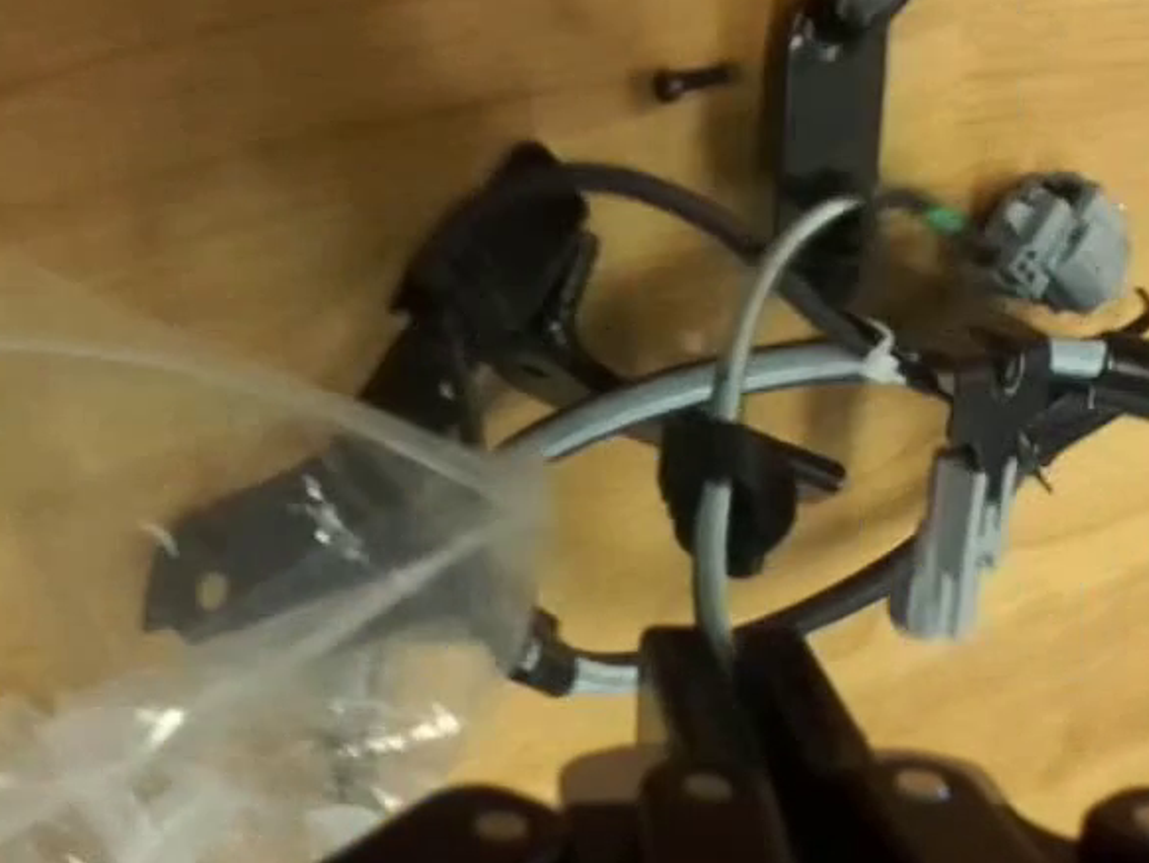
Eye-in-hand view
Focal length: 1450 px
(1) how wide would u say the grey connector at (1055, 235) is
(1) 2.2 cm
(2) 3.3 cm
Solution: (2) 3.3 cm
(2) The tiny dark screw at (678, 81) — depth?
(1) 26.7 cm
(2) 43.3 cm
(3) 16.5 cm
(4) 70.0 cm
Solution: (1) 26.7 cm
